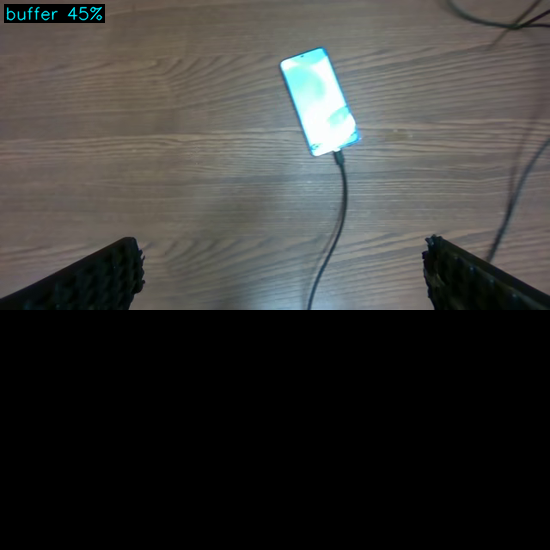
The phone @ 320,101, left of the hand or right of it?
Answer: Right
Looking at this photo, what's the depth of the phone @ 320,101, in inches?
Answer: ~16.6 inches
